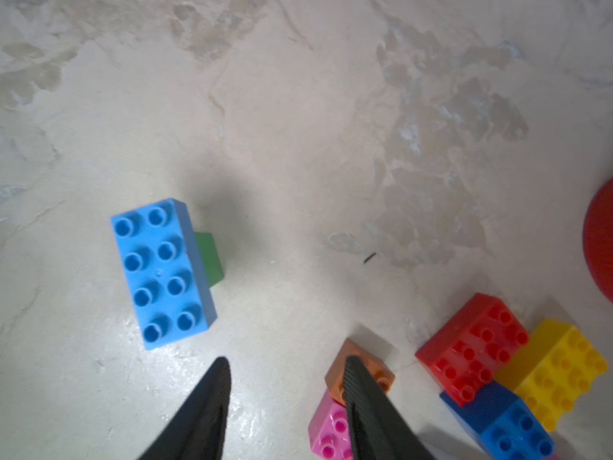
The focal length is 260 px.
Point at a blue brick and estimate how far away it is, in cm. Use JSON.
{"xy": [496, 419], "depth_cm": 15.0}
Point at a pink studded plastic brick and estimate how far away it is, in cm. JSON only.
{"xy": [328, 427], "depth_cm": 16.5}
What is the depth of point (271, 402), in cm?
18.4
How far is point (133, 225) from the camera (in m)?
0.124
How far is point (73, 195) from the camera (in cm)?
18.4
